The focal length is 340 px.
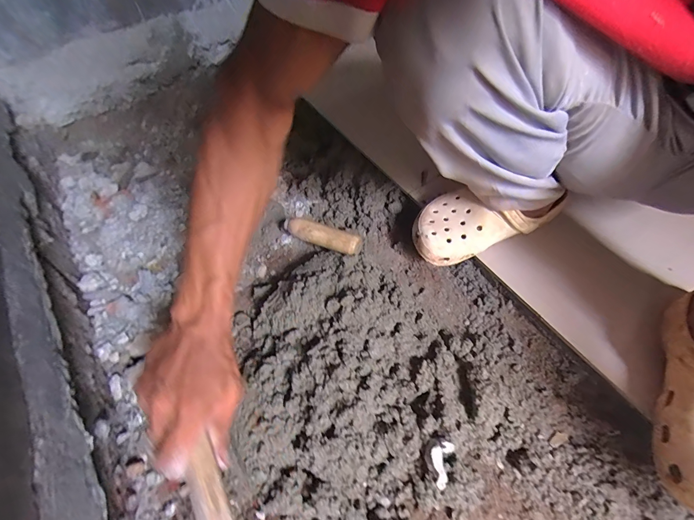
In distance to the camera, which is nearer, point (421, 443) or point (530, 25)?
point (530, 25)

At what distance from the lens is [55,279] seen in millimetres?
466

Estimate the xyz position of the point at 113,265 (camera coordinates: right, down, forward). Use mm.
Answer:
(-378, 8, 550)

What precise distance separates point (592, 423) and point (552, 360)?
0.263 ft

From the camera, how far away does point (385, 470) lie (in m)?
0.380

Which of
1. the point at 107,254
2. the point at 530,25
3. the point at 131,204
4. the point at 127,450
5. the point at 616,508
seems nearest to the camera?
the point at 530,25

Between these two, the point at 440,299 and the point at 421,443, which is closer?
the point at 421,443

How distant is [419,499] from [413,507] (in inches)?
0.62

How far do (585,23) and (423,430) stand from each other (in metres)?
0.379

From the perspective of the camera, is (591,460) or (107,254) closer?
(591,460)

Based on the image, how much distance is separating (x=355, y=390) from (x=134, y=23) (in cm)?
65.8

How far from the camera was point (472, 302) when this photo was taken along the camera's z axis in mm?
498

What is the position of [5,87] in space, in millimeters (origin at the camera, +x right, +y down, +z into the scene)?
(-560, -283, 556)

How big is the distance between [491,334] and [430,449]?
185 mm

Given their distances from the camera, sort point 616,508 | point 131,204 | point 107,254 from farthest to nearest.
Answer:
point 131,204 > point 107,254 > point 616,508

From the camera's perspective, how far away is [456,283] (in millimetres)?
513

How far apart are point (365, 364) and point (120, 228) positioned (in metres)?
0.485

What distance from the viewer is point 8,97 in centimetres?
57.2

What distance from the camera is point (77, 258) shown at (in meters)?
0.557

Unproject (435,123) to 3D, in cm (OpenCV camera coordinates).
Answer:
(5.8, -9.0, 22.2)

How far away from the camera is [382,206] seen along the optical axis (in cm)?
58.6

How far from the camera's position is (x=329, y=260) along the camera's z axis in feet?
1.610

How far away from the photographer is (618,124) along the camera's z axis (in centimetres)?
28.3
